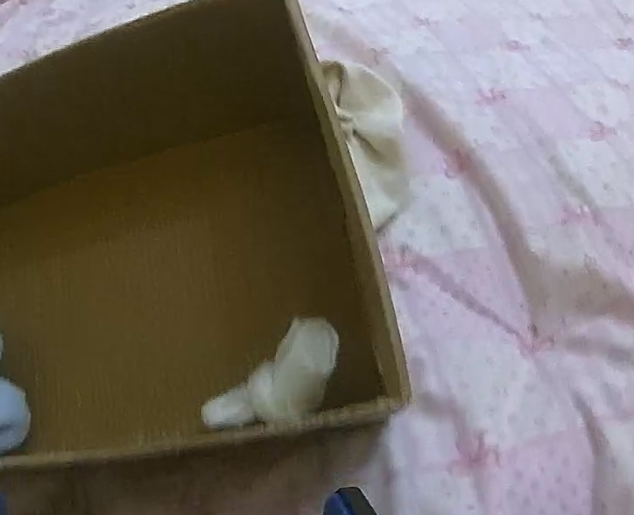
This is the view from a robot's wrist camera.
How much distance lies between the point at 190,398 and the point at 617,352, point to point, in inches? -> Roughly 8.8 in.
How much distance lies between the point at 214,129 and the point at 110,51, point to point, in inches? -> Roughly 3.4 in.
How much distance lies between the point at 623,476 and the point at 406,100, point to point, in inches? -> Roughly 11.4 in.
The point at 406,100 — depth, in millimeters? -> Close to 393 mm.
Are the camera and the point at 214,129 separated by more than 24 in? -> no
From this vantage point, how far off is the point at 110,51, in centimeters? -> Approximately 22.8 cm.
